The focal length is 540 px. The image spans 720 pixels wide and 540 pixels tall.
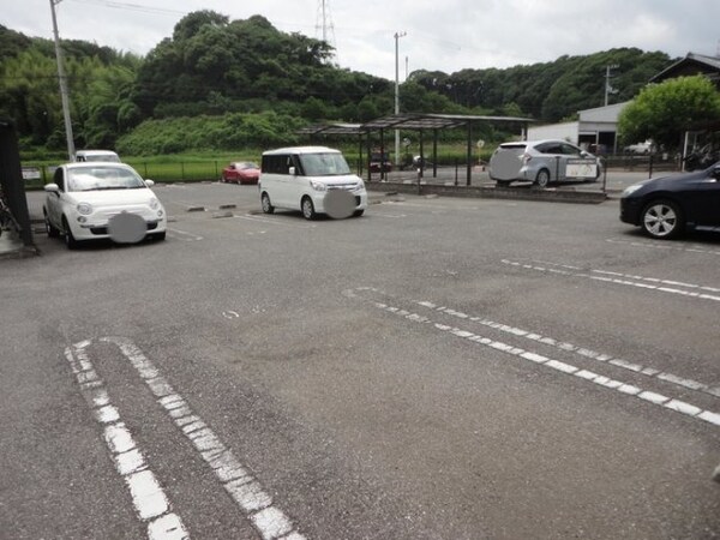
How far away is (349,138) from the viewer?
52.8 m

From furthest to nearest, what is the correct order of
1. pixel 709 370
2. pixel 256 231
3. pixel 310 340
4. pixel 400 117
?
pixel 400 117
pixel 256 231
pixel 310 340
pixel 709 370

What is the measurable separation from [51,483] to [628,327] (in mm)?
4366

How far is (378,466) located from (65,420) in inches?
77.2

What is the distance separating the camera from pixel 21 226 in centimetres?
943

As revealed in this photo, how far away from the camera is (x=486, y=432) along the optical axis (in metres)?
3.00

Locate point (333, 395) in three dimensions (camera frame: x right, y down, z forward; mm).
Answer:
(-175, 813, 3504)

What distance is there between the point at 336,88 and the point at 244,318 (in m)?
69.7

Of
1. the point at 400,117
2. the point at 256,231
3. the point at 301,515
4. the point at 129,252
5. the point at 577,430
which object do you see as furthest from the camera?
the point at 400,117

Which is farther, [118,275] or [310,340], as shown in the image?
[118,275]

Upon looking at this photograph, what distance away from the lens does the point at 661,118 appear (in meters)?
29.2

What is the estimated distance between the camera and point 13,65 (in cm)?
6103

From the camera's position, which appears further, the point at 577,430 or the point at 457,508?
the point at 577,430

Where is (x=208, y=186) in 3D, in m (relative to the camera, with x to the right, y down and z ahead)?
(-8.28, -4.55, 29.50)

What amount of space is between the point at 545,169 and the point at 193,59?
193 feet

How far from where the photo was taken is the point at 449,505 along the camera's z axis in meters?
2.38

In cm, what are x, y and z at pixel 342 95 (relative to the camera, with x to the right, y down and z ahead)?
(-228, -2291, 7094)

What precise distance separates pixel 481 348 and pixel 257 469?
86.2 inches

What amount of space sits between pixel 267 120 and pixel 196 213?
4398cm

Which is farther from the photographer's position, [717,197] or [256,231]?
[256,231]

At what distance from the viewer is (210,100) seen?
63.5m

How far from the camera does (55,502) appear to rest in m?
2.48

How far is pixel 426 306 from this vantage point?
5.48 metres
